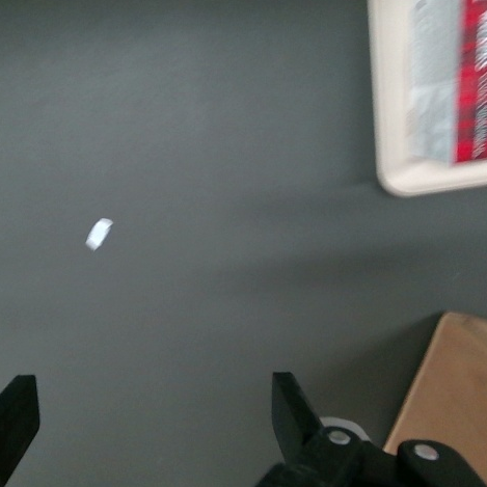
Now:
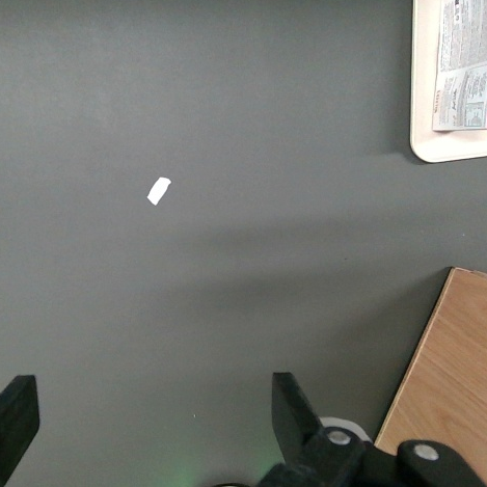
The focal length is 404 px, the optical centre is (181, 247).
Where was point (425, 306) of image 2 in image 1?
[411, 357]
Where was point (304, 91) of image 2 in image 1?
[248, 120]
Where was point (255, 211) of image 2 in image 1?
[204, 253]
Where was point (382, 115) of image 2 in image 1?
[343, 142]
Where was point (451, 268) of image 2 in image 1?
[442, 314]
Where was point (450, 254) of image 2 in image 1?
[441, 296]
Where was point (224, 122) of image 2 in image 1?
[161, 158]
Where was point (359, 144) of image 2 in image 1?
[318, 176]
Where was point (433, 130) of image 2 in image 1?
[406, 157]
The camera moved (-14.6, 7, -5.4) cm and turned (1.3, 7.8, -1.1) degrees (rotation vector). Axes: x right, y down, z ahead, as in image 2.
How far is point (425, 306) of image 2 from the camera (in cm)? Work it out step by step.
In image 1: (411, 357)
Lens distortion: small
With the camera's turn undone = (411, 357) rotated by (-1.3, -7.8, 1.1) degrees = (342, 363)
Shift in x = 342 - 425 = -83 px
Pixels from centre = 342 - 181 = 161 px
Depth = (focal length * move right - pixels from centre * move ahead) / shift = (404 * (-14.6) - 161 * (-5.4)) / (-83) = (-5898.4 - (-869.4)) / (-83) = -5029 / (-83) = 60.6 cm
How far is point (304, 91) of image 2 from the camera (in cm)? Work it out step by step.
In image 1: (248, 120)
Lens distortion: small
With the camera's turn undone = (248, 120) rotated by (-1.3, -7.8, 1.1) degrees = (194, 132)
Shift in x = 194 - 304 = -110 px
Pixels from centre = 194 - 181 = 13 px
Depth = (focal length * move right - pixels from centre * move ahead) / shift = (404 * (-14.6) - 13 * (-5.4)) / (-110) = (-5898.4 - (-70.2)) / (-110) = -5828.2 / (-110) = 53.0 cm
